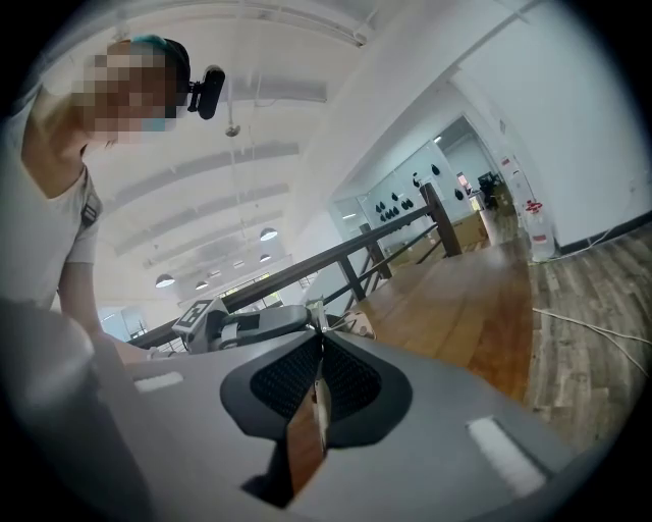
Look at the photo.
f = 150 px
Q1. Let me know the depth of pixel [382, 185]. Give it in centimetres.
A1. About 399 centimetres from the camera.

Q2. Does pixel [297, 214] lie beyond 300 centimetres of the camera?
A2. yep

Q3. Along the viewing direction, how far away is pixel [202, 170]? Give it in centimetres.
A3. Somewhere near 241 centimetres.

